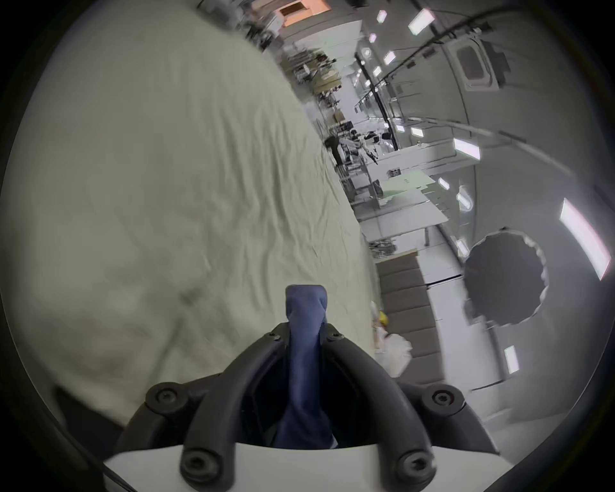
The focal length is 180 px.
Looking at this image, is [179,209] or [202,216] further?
[202,216]

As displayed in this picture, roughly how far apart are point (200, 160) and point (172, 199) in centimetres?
6.8

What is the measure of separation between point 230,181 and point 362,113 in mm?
7365

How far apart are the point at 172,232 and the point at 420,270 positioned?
56.26 inches

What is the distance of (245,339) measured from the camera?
0.18 m

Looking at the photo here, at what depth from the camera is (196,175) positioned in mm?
169

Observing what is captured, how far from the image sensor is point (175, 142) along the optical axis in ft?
0.47

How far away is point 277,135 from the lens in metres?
0.39

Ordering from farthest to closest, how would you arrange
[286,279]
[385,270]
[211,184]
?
[385,270] → [286,279] → [211,184]

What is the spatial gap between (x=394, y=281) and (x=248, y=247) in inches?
49.84

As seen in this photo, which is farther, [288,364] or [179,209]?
[179,209]

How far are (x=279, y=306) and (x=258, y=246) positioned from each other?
90 mm

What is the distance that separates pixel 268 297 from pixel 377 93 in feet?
25.68

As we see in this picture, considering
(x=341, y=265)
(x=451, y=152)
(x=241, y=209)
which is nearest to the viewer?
(x=241, y=209)

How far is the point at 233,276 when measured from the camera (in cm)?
19.1

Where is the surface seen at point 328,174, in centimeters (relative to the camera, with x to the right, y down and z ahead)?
(9.4, -33.6, 80.1)

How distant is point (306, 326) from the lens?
0.09 m

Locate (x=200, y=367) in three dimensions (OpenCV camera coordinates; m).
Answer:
(-0.097, 0.109, 0.121)

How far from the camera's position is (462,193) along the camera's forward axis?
5611 millimetres

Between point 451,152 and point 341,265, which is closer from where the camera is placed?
point 341,265

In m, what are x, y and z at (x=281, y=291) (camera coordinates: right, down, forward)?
(-0.040, 0.068, 0.263)

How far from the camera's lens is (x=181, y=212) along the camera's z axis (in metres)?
0.15

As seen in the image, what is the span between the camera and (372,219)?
3.67 metres
